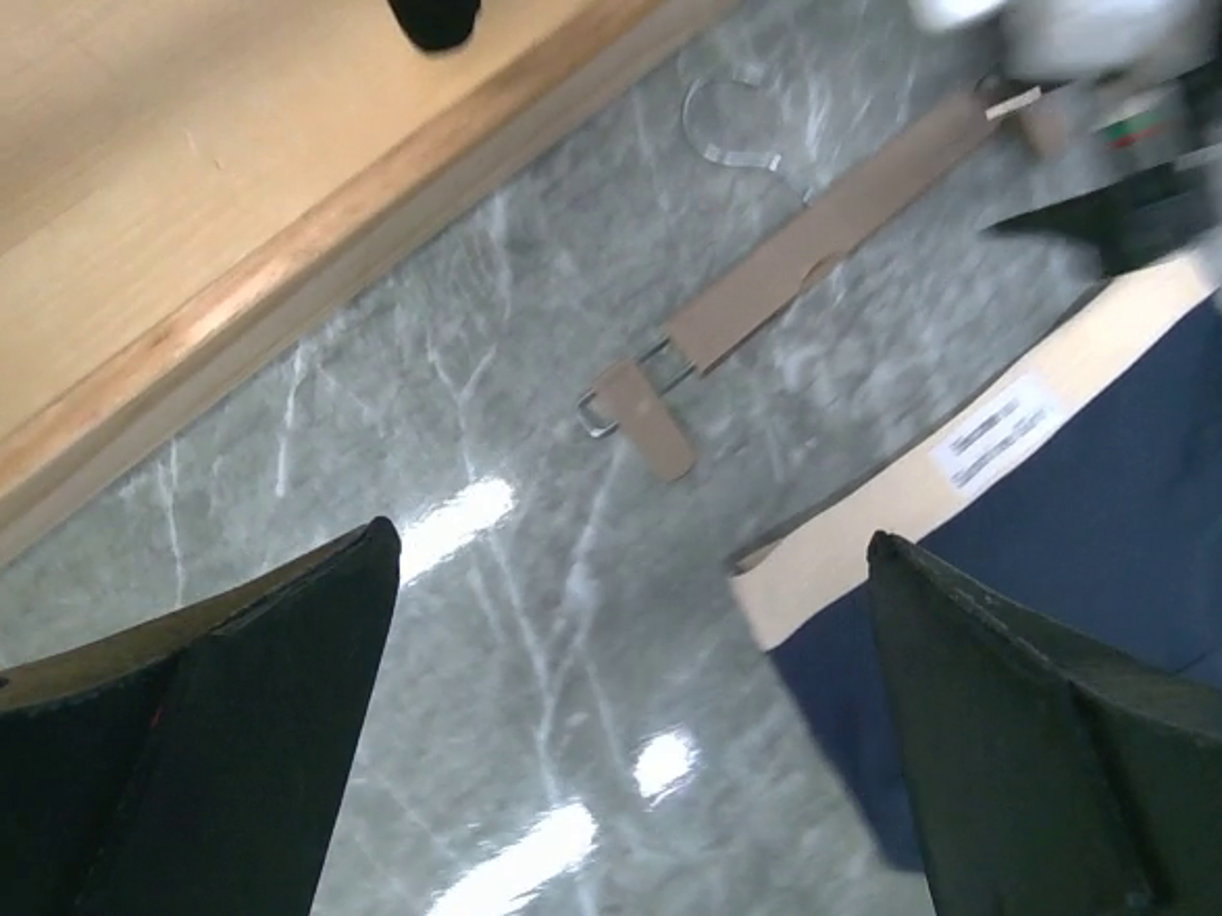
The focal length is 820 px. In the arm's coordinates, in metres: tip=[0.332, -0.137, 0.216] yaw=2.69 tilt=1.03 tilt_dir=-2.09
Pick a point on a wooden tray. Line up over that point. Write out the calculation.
Wooden tray: pixel (230, 134)
Going straight down, the gripper lands at: (600, 560)
Offset right in the image ≈ -0.163 m
Offset up in the image ≈ 0.179 m
Image right, in the arm's axes = (cos(yaw), sin(yaw)) = (cos(2.69), sin(2.69)) = (-0.900, 0.436)
Image up, in the arm's axes = (-sin(yaw), cos(yaw)) = (-0.436, -0.900)
Move = offset right × image right + offset up × image up = -0.163 × (-0.900, 0.436) + 0.179 × (-0.436, -0.900) = (0.069, -0.232) m
Target = tip + move = (0.332, -0.137) + (0.069, -0.232) = (0.401, -0.369) m
Distance to move = √(0.069² + (-0.232)²) = 0.242 m
Lined up before the move (within 0.02 m)? 0.242 ≥ 0.02, so no
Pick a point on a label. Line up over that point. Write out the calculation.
Label: pixel (1010, 425)
Going straight down, the gripper lands at: (600, 560)
Offset right in the image ≈ 0.185 m
Offset up in the image ≈ 0.063 m
Image right, in the arm's axes = (cos(yaw), sin(yaw)) = (cos(2.69), sin(2.69)) = (-0.900, 0.436)
Image up, in the arm's axes = (-sin(yaw), cos(yaw)) = (-0.436, -0.900)
Move = offset right × image right + offset up × image up = 0.185 × (-0.900, 0.436) + 0.063 × (-0.436, -0.900) = (-0.194, 0.024) m
Target = tip + move = (0.332, -0.137) + (-0.194, 0.024) = (0.138, -0.113) m
Distance to move = √((-0.194)² + 0.024²) = 0.195 m
Lined up before the move (within 0.02 m)? 0.195 ≥ 0.02, so no
